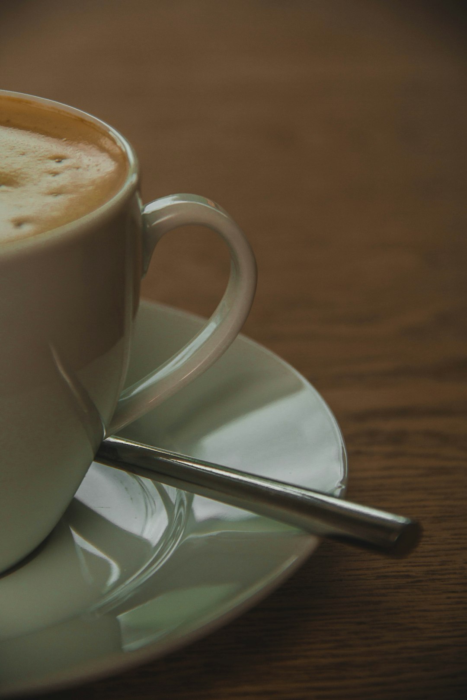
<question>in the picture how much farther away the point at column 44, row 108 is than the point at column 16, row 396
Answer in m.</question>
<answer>0.05 meters</answer>
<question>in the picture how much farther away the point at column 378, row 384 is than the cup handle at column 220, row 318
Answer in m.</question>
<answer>0.07 meters</answer>
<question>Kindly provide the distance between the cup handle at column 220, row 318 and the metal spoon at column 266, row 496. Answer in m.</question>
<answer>0.04 meters</answer>
